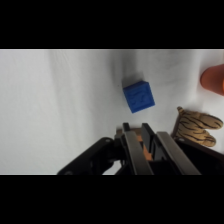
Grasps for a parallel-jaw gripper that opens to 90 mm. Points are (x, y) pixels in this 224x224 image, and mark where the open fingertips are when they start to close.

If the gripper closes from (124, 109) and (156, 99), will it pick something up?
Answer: Yes

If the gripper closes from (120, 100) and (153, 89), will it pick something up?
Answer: Yes

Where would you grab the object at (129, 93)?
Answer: [[121, 101], [152, 90]]

